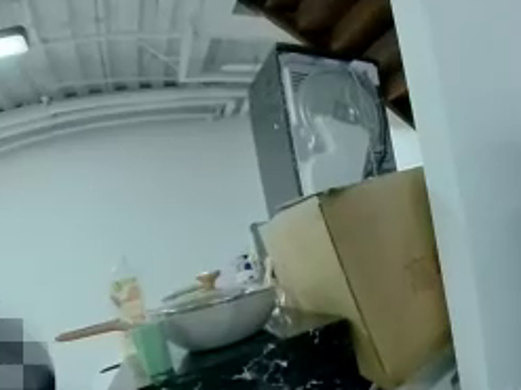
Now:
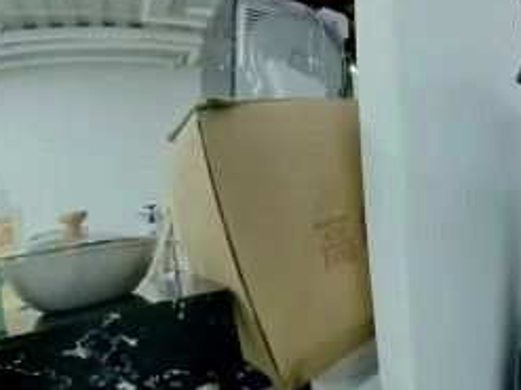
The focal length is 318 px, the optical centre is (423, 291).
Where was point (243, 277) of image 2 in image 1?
[360, 309]
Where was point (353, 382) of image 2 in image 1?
[431, 381]
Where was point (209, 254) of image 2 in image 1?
[323, 294]
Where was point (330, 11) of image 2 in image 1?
[360, 62]
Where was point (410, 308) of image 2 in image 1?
[480, 318]
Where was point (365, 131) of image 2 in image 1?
[431, 189]
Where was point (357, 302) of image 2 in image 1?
[437, 318]
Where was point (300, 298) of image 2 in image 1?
[399, 319]
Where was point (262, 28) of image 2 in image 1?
[306, 88]
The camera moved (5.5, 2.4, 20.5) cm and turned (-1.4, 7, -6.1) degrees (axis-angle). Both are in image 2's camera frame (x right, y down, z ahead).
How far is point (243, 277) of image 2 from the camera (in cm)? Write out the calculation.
Match in image 1: (360, 309)
Lens distortion: too large to triangulate
Depth ≈ 44.6 cm
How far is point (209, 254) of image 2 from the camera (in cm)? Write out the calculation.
Match in image 1: (323, 294)
Lens distortion: too large to triangulate
Depth ≈ 50.1 cm
